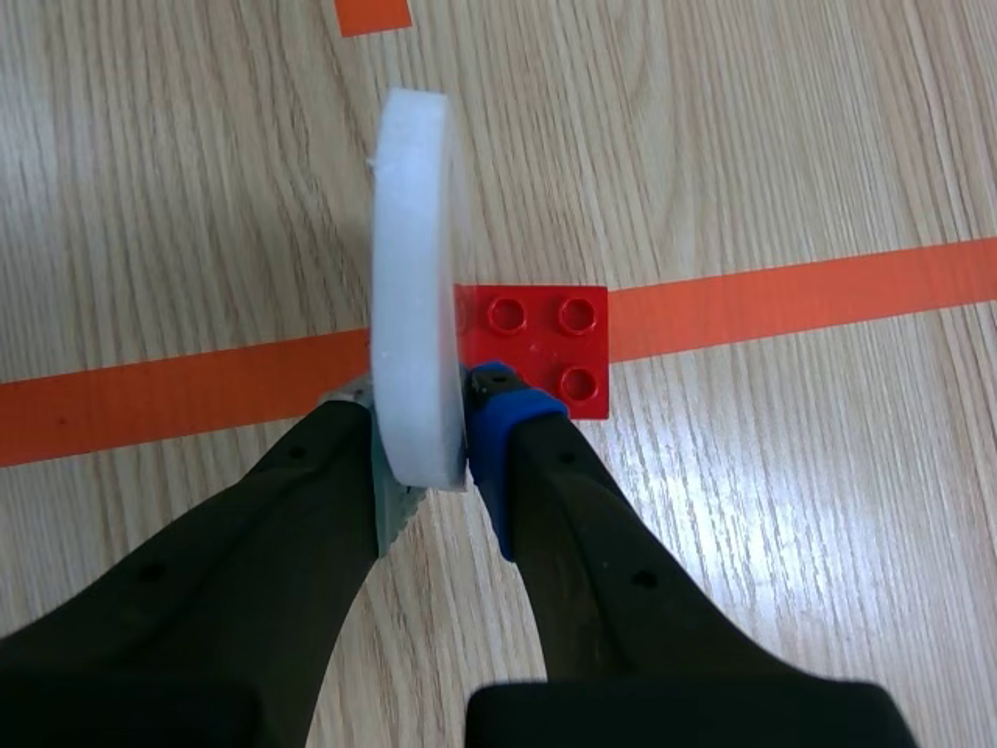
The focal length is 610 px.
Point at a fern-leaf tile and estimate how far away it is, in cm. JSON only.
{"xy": [416, 281], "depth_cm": 8.6}
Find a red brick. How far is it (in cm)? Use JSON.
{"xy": [547, 346], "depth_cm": 16.4}
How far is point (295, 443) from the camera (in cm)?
9.4
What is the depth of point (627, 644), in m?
0.059
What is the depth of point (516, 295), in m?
0.162
